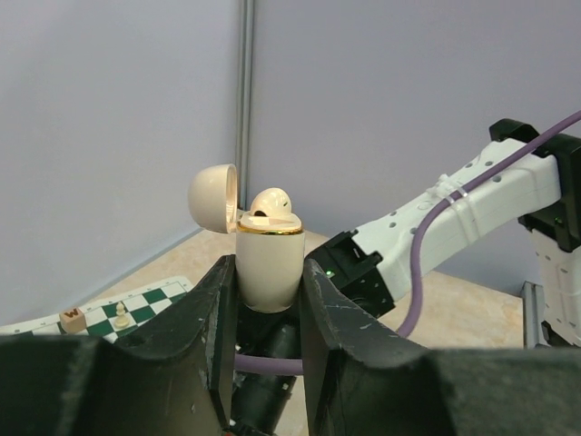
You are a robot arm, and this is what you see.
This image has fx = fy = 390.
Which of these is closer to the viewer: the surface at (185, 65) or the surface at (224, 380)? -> The surface at (224, 380).
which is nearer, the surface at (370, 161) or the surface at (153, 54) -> The surface at (153, 54).
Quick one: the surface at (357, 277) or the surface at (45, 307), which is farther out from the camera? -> The surface at (45, 307).
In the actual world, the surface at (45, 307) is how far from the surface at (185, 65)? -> 53.7 centimetres.
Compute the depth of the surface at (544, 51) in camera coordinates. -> 71.8 centimetres.
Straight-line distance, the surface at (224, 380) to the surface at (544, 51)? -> 84.3 centimetres.
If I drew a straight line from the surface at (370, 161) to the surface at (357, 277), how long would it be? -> 63.7 centimetres.
